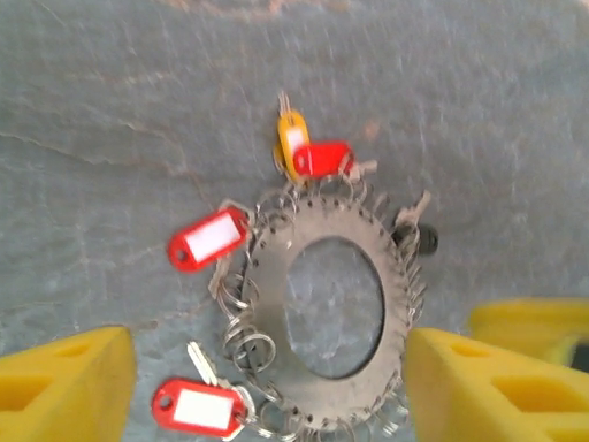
(1) In the wrist camera image, does the metal plate at (328, 401) need to be moved right or left to be at the red tag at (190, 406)?
Solution: left
(2) Which vertical direction in the image takes the gripper toward the metal plate at (328, 401), down or up?
Solution: down
(3) Hey, if I want the gripper to keep clear of the red tag, should it head down or up in the picture?
Solution: up
